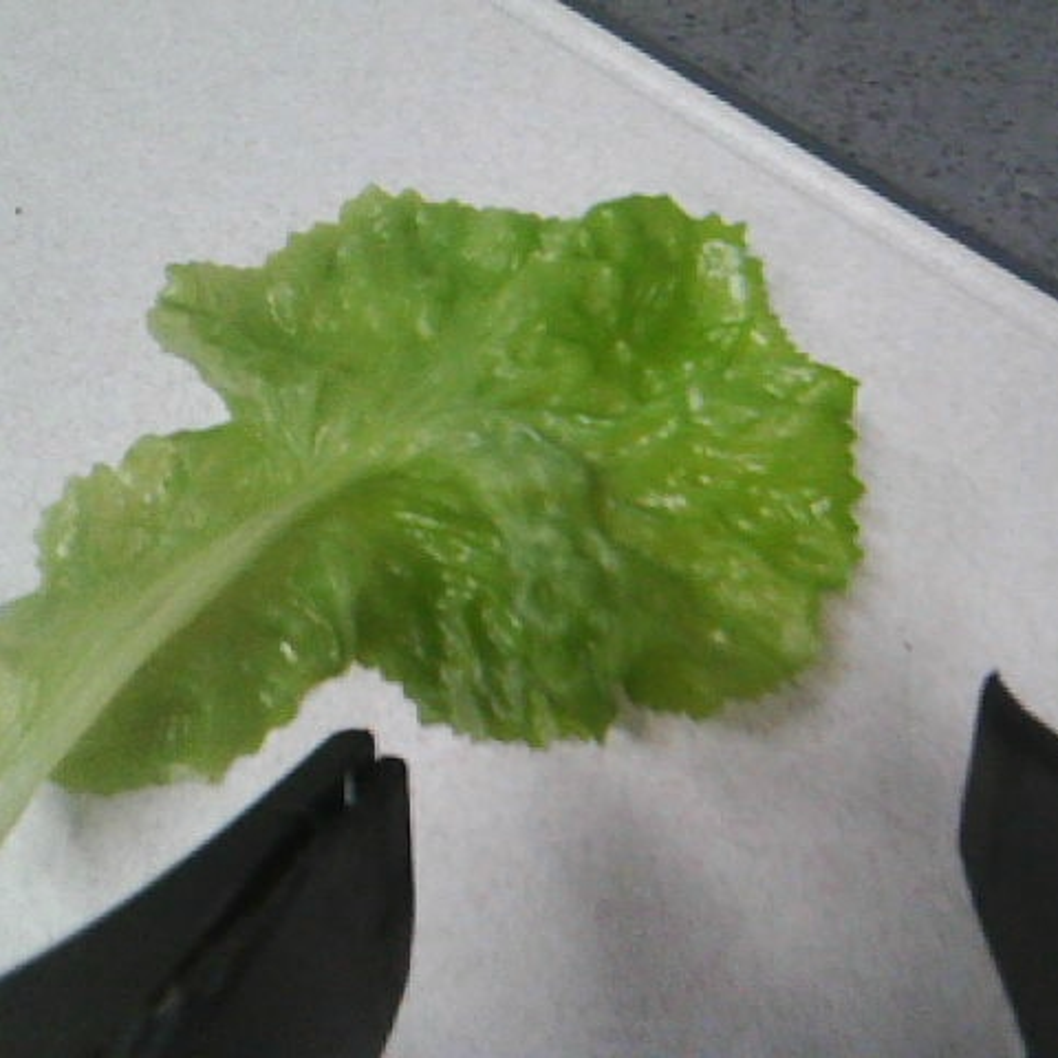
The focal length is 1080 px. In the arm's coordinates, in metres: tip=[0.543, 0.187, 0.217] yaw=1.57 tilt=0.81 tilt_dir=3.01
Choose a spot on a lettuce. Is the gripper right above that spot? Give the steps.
Lettuce: at (468, 543)
Going straight down, the gripper lands at: (628, 882)
Gap right in the image: about -0.029 m
Gap up in the image: about 0.052 m
Image right, in the arm's axes = (cos(yaw), sin(yaw)) = (cos(1.57), sin(1.57)) = (0.001, 1.000)
Image up, in the arm's axes = (-sin(yaw), cos(yaw)) = (-1.000, 0.001)
Move = gap right * image right + gap up * image up = -0.029 * (0.001, 1.000) + 0.052 * (-1.000, 0.001) = (-0.052, -0.029) m
New position = tip + move = (0.543, 0.187) + (-0.052, -0.029) = (0.491, 0.158) m
Distance to move = sqrt((-0.052)^2 + (-0.029)^2) = 0.060 m
Lined up (within 0.02 m)? 0.060 >= 0.02, so no
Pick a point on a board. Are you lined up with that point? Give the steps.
Board: at (1023, 530)
Going straight down, the gripper lands at: (628, 882)
Gap right in the image: about 0.078 m
Gap up in the image: about 0.066 m
Image right, in the arm's axes = (cos(yaw), sin(yaw)) = (cos(1.57), sin(1.57)) = (0.001, 1.000)
Image up, in the arm's axes = (-sin(yaw), cos(yaw)) = (-1.000, 0.001)
Move = gap right * image right + gap up * image up = 0.078 * (0.001, 1.000) + 0.066 * (-1.000, 0.001) = (-0.066, 0.078) m
New position = tip + move = (0.543, 0.187) + (-0.066, 0.078) = (0.477, 0.265) m
Distance to move = sqrt((-0.066)^2 + 0.078^2) = 0.102 m
Lined up (within 0.02 m)? 0.102 >= 0.02, so no
